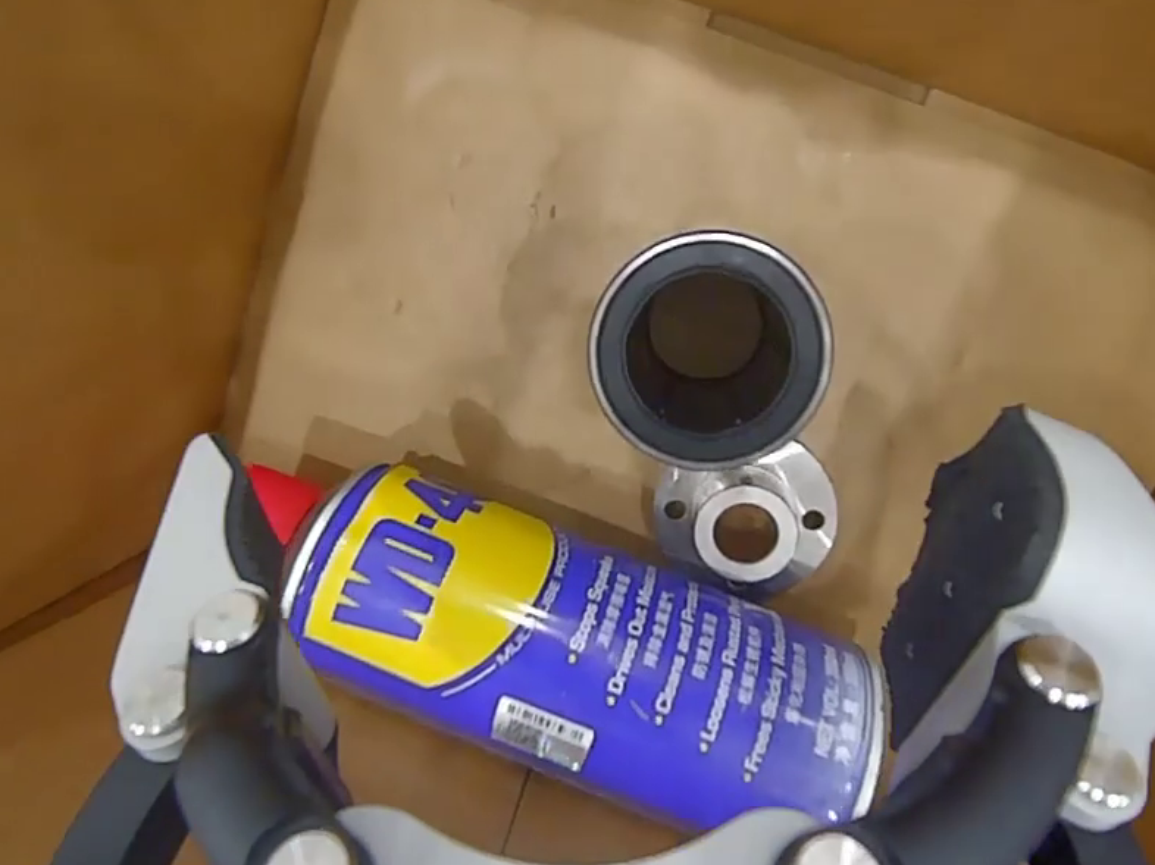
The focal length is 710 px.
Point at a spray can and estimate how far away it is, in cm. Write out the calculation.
Pixel: (684, 702)
Endpoints: (540, 768), (627, 555)
Apparent span = √((627 − 540)² + (768 − 555)²) = 230 px
Actual span ≈ 5.9 cm
Distance from the camera = focal length × actual span ÷ apparent span = 710 × 5.9 ÷ 230 = 18.2 cm
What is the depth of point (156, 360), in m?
0.20
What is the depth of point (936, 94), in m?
0.19
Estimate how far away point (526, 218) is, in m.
0.22
